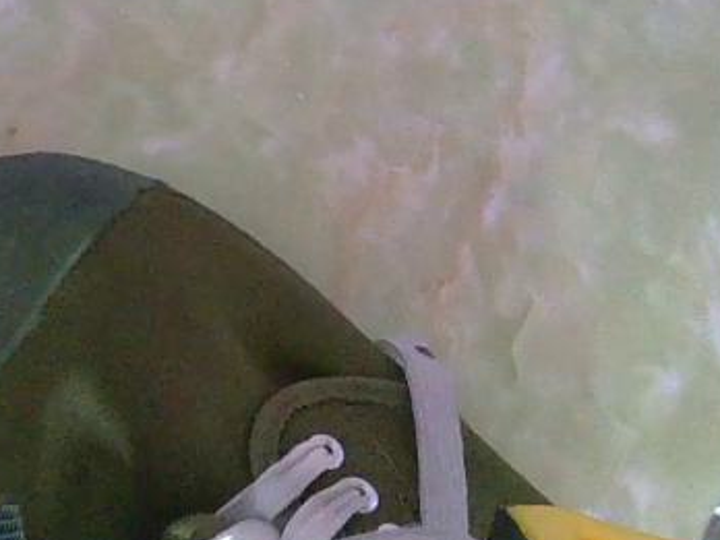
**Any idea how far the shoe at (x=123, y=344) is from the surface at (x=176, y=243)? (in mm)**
Approximately 27 mm.

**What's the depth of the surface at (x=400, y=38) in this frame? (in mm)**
Approximately 273 mm.

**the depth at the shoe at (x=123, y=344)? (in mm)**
Approximately 178 mm.

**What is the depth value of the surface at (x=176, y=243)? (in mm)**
Approximately 189 mm.

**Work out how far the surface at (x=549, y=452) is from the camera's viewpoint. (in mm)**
Approximately 258 mm.

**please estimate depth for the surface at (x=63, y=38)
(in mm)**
Approximately 230 mm.

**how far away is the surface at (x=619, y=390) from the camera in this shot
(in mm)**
Approximately 273 mm.

